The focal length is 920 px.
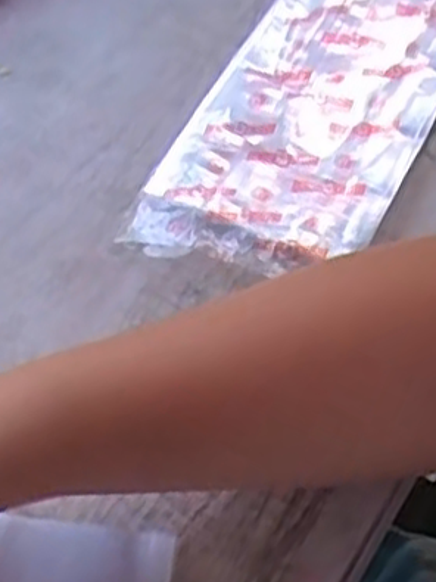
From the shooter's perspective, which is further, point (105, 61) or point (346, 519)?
point (105, 61)

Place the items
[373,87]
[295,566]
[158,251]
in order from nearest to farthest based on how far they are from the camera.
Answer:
[295,566]
[158,251]
[373,87]

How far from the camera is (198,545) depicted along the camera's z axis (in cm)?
33.7

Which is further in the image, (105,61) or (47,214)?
(105,61)

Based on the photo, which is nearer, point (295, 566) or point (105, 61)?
point (295, 566)

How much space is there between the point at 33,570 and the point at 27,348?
0.316 feet

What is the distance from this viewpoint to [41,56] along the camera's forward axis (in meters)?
0.483

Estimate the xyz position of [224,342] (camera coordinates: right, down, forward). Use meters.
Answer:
(0.002, 0.016, 0.283)

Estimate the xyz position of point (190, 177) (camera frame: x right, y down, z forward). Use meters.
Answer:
(-0.013, -0.051, 0.423)

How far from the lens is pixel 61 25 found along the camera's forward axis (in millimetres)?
494

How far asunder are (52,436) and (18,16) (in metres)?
0.307

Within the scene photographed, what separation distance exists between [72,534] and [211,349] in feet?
0.349

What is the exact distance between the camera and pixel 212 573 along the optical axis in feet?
1.091

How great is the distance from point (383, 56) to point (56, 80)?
0.163 m

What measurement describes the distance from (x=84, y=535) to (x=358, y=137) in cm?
22.3

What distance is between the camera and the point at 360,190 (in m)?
0.420

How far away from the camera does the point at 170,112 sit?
0.461 metres

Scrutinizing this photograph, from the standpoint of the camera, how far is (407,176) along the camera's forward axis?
43.7 centimetres

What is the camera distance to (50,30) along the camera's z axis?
1.617 ft

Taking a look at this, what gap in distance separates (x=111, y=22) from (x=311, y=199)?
0.162m

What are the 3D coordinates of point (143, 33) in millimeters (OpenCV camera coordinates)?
(-40, -134, 495)

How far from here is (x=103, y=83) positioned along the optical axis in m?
0.469

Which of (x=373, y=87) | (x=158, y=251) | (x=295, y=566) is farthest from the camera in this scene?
(x=373, y=87)
